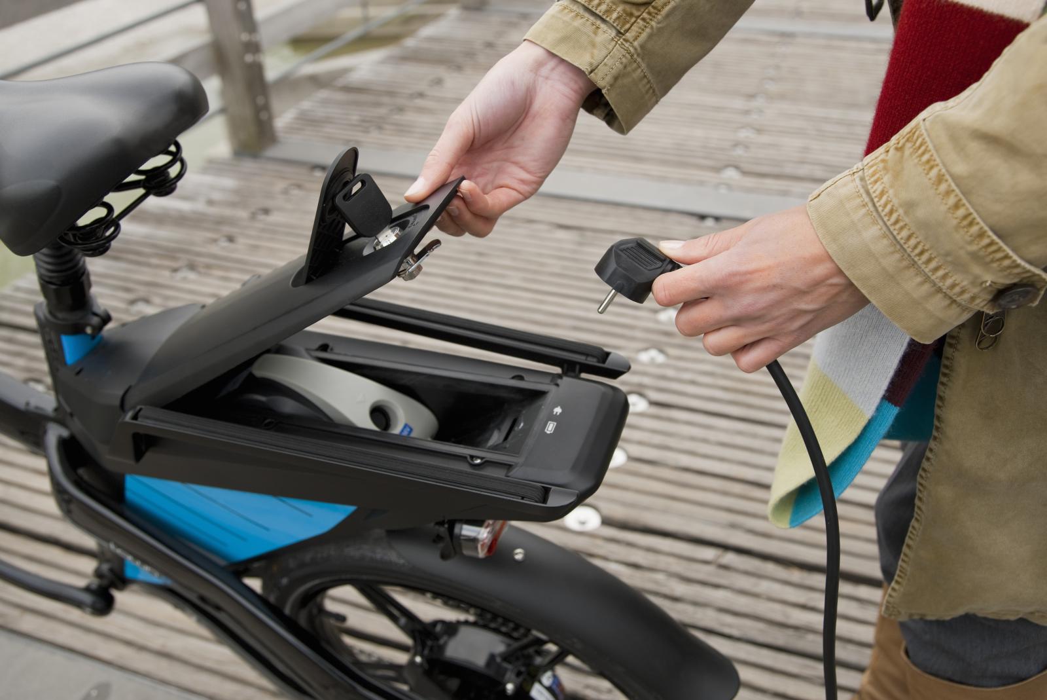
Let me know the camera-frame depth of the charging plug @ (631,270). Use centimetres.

Approximately 82.5 centimetres.

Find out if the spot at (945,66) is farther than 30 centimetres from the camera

Yes.

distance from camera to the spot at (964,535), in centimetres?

Approximately 87.4 centimetres.

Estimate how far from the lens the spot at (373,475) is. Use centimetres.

Approximately 86.5 centimetres.

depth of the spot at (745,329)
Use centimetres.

Approximately 79.4 centimetres.

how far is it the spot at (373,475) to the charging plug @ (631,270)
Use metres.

Approximately 0.223 metres.

